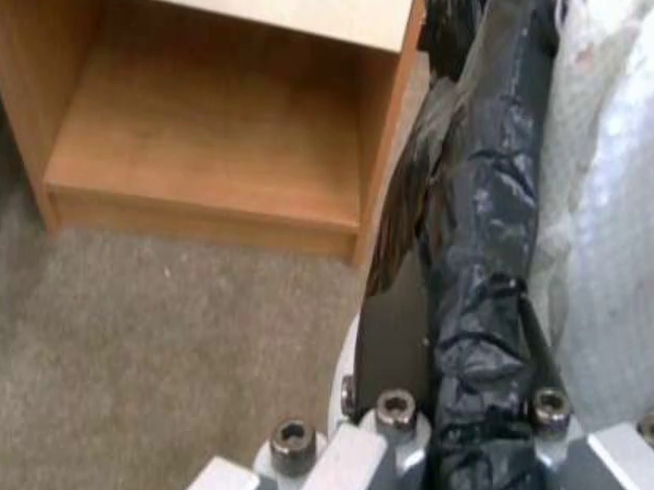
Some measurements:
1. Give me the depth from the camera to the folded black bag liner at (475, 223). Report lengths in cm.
10.0 cm
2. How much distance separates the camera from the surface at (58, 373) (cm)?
59.5 cm
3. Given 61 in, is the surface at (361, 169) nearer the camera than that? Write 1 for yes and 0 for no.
1
